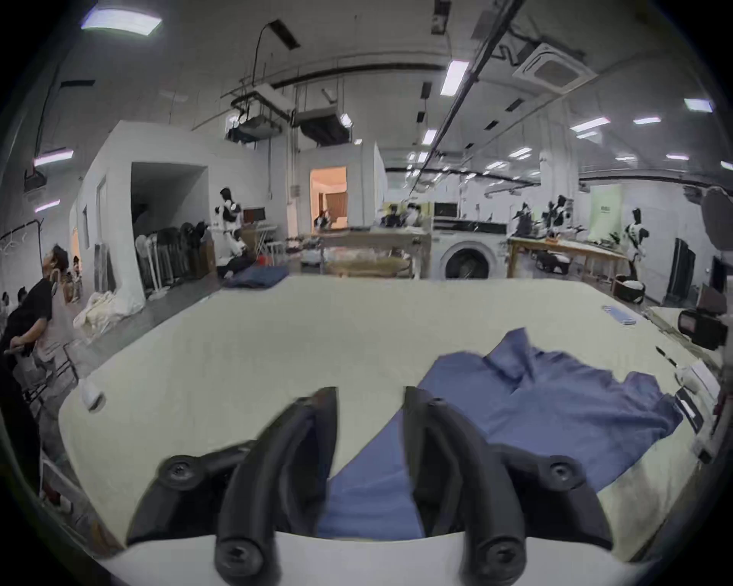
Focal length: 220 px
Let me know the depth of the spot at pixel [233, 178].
Roughly 4.23 m.
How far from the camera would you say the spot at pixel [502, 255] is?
Roughly 1.41 m.
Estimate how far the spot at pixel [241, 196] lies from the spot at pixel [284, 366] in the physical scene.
Roughly 5.83 m.
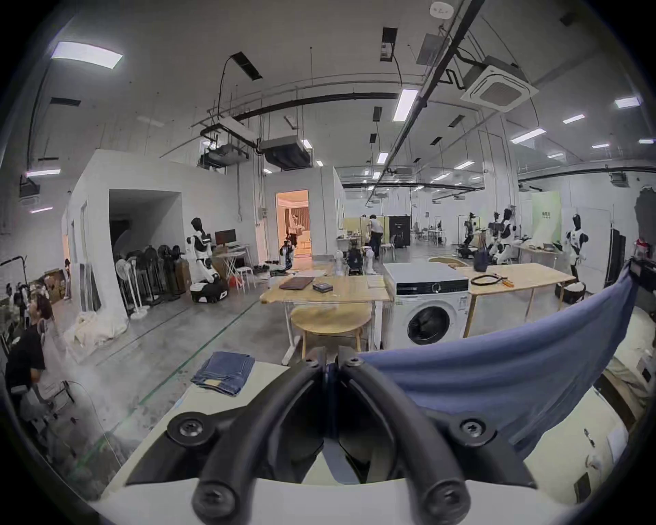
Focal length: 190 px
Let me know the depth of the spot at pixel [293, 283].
Roughly 1.70 m.
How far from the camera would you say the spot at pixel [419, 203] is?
Roughly 7.54 m.
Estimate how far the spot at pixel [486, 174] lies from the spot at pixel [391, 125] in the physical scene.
Roughly 4.14 m.
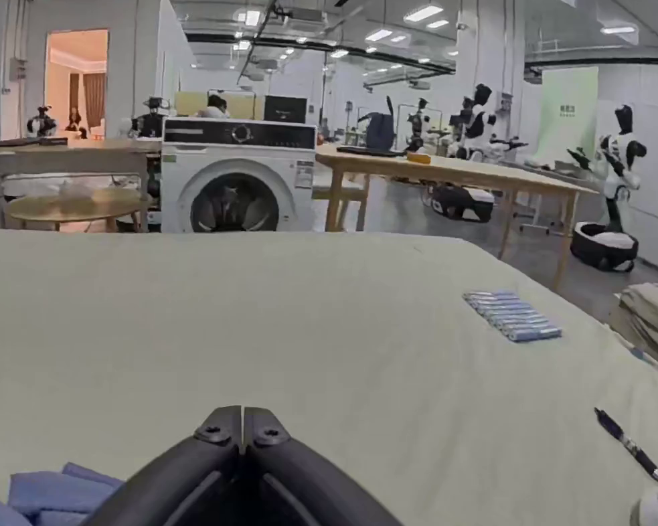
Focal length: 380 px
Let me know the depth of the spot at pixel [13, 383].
Roughly 0.31 m.
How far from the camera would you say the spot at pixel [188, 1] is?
Roughly 6.89 m.
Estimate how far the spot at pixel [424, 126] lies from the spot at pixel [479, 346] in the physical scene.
Roughly 6.93 m.
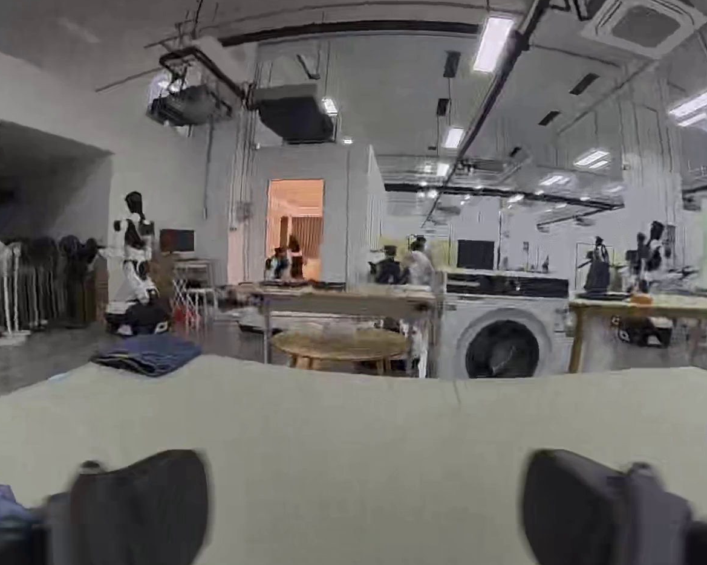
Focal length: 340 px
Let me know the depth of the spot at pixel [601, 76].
Roughly 5.45 m.
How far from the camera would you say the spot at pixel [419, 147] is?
Roughly 8.61 m.
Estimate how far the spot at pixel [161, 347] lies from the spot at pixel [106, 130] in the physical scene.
Roughly 4.75 m.
